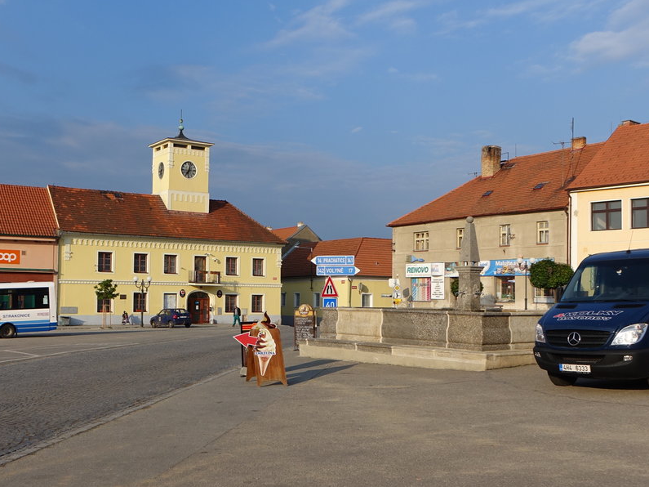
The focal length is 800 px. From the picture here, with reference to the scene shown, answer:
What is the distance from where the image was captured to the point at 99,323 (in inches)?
2125

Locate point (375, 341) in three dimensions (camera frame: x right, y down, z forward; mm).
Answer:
(1278, 2468, 20197)

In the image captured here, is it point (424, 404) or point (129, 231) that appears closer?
point (424, 404)

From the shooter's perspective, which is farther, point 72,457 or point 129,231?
point 129,231

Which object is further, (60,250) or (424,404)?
(60,250)

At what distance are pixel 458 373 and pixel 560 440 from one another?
24.6 ft

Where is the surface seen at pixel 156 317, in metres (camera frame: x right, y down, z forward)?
(-11.32, 4.98, 53.41)

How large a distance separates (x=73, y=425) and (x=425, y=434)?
483cm

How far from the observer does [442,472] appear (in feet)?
24.2

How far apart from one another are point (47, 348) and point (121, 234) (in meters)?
28.8

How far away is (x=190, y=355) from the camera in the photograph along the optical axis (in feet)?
80.3

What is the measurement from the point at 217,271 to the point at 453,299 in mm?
19343

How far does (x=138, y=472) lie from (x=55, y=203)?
50800mm

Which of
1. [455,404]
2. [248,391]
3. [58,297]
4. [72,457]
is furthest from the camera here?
[58,297]

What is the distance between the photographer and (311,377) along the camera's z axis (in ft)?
53.8

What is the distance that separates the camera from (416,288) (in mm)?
56150

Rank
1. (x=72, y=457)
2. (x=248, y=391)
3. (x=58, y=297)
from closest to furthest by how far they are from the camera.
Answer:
(x=72, y=457) → (x=248, y=391) → (x=58, y=297)

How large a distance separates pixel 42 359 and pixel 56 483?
52.7 ft

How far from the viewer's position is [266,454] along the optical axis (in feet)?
27.6

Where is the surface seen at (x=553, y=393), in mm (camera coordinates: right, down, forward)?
(3601, 2372, 12909)

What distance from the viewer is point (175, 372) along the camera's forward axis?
61.5 ft

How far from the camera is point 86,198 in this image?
57415 mm

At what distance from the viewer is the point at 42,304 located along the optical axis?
38729 mm
